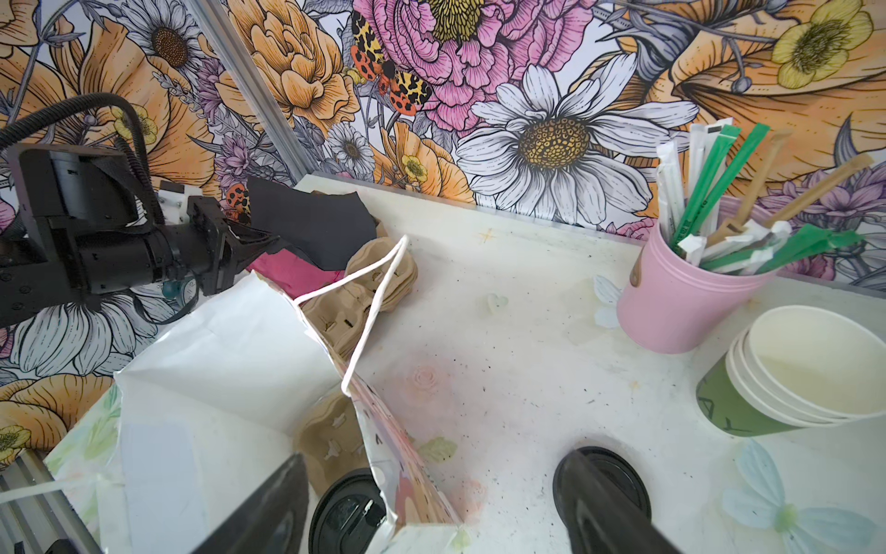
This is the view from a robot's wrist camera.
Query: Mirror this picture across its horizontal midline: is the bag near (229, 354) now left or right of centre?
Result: left
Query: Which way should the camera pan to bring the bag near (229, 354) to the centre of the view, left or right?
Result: left
